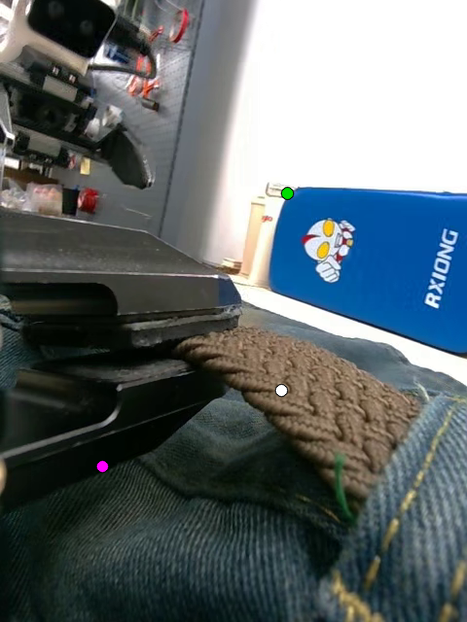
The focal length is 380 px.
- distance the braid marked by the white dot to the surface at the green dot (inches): 31.4
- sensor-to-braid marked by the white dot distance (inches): 2.5
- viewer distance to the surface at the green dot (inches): 32.0
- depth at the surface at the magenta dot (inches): 2.3
